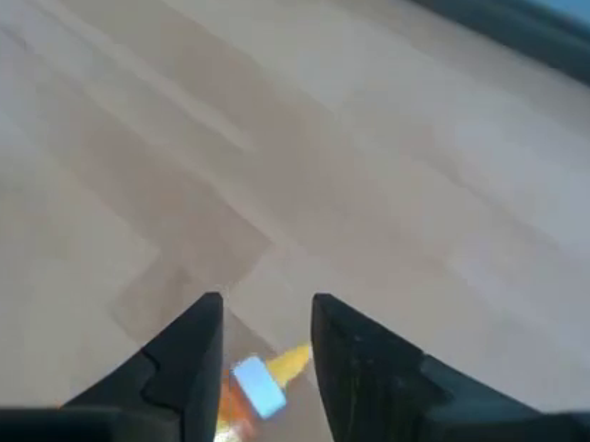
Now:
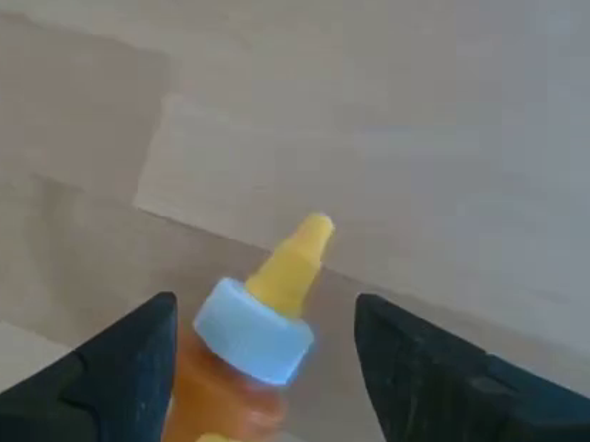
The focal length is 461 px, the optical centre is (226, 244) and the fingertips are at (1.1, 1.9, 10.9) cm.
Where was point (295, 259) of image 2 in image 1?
[289, 365]
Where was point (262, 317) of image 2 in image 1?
[268, 375]
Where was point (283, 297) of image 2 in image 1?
[278, 379]
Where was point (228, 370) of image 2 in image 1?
[243, 397]
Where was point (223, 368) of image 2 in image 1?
[241, 395]
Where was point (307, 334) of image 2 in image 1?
[282, 398]
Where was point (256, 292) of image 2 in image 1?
[270, 364]
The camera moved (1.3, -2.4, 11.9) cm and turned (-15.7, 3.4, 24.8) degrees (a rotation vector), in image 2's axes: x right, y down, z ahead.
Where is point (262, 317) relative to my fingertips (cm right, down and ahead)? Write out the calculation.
Match in image 1: (268, 375)
Lens distortion: small
Corrected for the turn = (268, 375) rotated by (15.7, -3.4, -24.8) degrees = (263, 226)
Disparity in y = 226 - 317 = -91 px
Pixels from centre = 226 - 244 = -18 px
Depth = (focal length * move down - pixels from centre * move ahead) / disparity = (461 * (-2.4) - (-18) * 11.9) / (-91) = (-1106.4 - (-214.2)) / (-91) = -892.2 / (-91) = 9.8 cm
Right of the camera = (x - centre x) * depth / focal length = (262 - 226) * 9.8 / 461 = 0.8 cm
Down from the camera = (y - centre y) * depth / focal length = (317 - 244) * 9.8 / 461 = 1.6 cm
Offset = (right, down, depth) - fingertips = (0.8, 1.6, 9.8) - (1.1, 1.9, 10.9) = (-0.3, -0.3, -1.1) cm
Between the fingers? yes
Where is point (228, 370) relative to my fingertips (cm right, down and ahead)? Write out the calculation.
Match in image 1: (243, 397)
Lens distortion: small
Corrected for the turn = (243, 397) rotated by (15.7, -3.4, -24.8) degrees = (249, 255)
Disparity in y = 255 - 370 = -115 px
Pixels from centre = 255 - 244 = 11 px
Depth = (focal length * move down - pixels from centre * move ahead) / disparity = (461 * (-2.4) - 11 * 11.9) / (-115) = (-1106.4 - 130.9) / (-115) = -1237.3 / (-115) = 10.8 cm
Right of the camera = (x - centre x) * depth / focal length = (228 - 226) * 10.8 / 461 = 0.0 cm
Down from the camera = (y - centre y) * depth / focal length = (370 - 244) * 10.8 / 461 = 3.0 cm
Offset = (right, down, depth) - fingertips = (0.0, 3.0, 10.8) - (1.1, 1.9, 10.9) = (-1.1, 1.1, -0.1) cm
Between the fingers? yes
